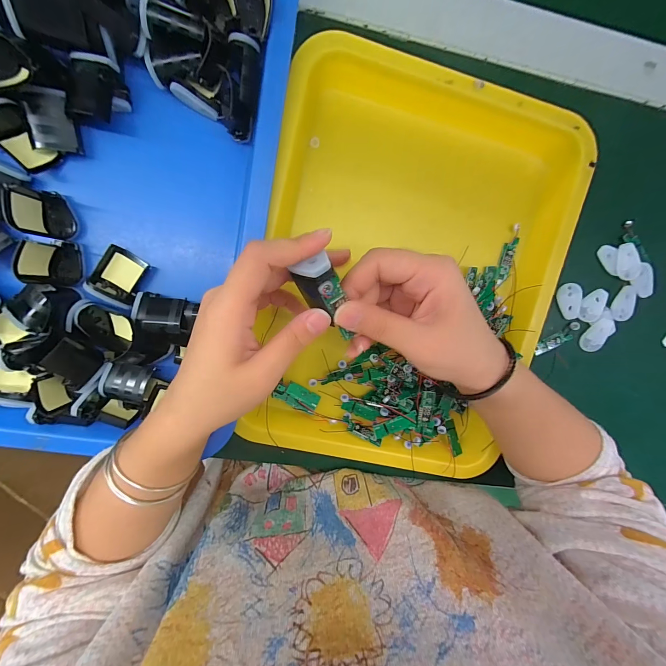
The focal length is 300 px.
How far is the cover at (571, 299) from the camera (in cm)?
30.2
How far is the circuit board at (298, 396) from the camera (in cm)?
28.7
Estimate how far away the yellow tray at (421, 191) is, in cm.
25.9
